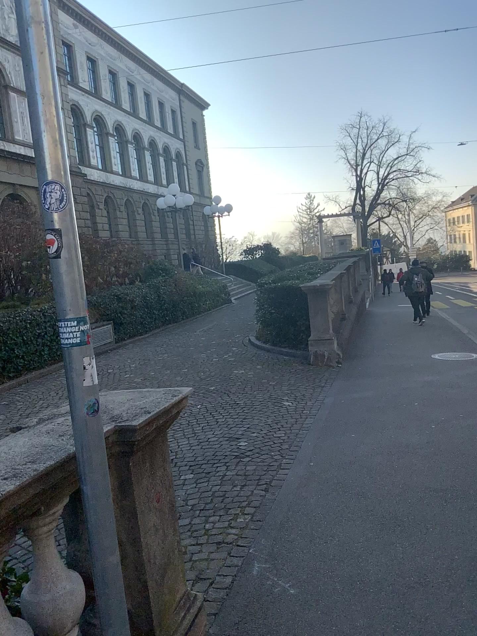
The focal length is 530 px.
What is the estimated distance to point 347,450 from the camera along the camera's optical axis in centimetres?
442

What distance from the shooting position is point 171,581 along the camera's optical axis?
2111 mm

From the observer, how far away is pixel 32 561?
1.68 metres

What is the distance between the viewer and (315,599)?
2467 millimetres

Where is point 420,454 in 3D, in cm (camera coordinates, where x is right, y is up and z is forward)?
(146, -115, 421)

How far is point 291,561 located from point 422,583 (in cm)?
66

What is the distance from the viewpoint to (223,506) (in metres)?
3.61

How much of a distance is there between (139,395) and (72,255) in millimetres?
878

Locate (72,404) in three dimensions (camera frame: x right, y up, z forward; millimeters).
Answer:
(-413, -235, 1318)

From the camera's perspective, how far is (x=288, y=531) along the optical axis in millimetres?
3139

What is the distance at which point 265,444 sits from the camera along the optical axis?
479cm

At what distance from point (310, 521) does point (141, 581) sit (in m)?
1.51

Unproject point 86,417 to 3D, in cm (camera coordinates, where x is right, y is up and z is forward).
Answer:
(-38, -27, 135)

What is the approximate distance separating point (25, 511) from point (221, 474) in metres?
2.87

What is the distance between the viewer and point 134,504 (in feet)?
6.29

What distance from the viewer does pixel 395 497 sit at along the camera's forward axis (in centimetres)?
351
